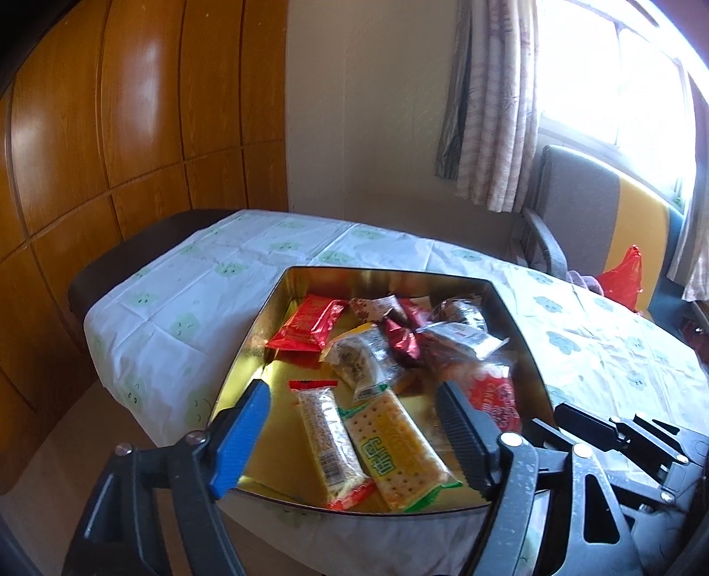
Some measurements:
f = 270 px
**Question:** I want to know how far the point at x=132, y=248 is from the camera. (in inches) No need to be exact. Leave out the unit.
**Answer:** 22

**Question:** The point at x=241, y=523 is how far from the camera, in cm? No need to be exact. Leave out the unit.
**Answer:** 16

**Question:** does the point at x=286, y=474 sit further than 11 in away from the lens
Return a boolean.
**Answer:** False

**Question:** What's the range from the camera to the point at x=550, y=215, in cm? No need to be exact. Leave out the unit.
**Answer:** 86

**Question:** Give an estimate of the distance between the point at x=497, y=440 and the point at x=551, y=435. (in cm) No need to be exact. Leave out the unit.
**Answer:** 8

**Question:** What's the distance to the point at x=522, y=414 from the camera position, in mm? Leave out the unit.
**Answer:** 220

